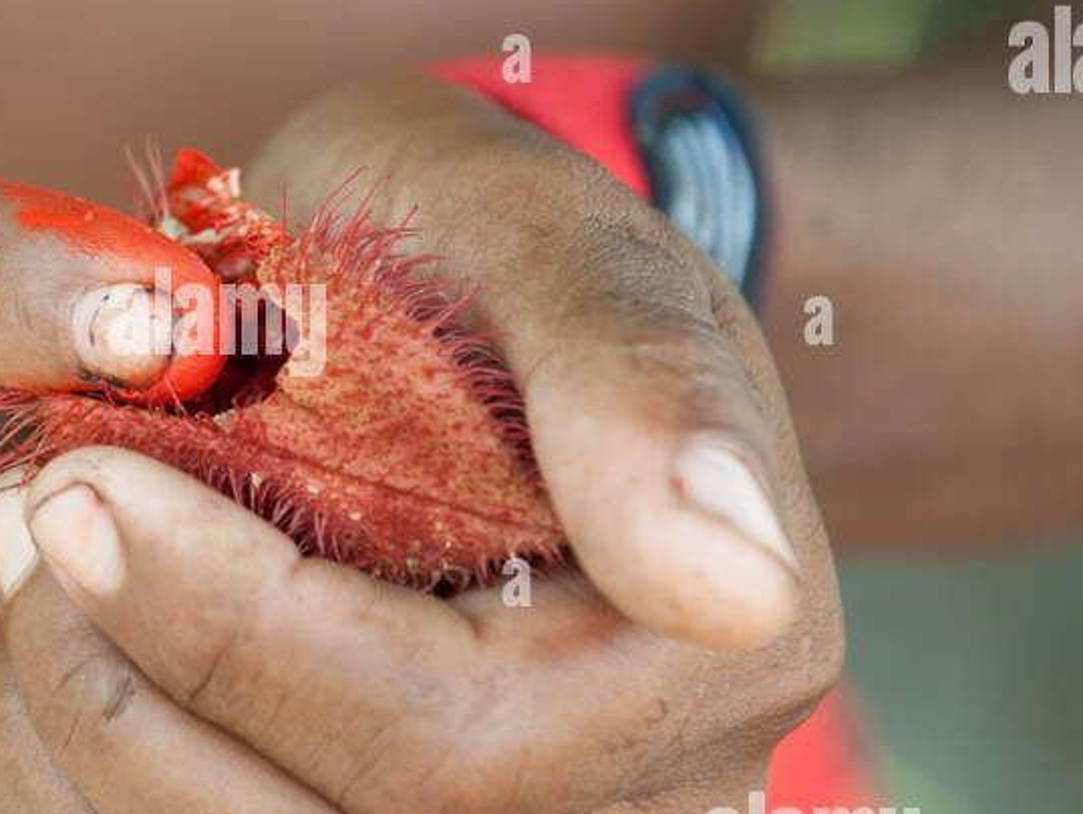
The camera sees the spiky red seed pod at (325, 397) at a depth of 0.232 m.
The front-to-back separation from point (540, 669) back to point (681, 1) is 0.117 m.
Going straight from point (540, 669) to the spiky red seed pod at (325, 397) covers 0.034 m.
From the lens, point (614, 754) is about 0.215 m away.
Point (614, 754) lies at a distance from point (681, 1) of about 0.139 m.
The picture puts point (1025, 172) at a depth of 0.308 m.
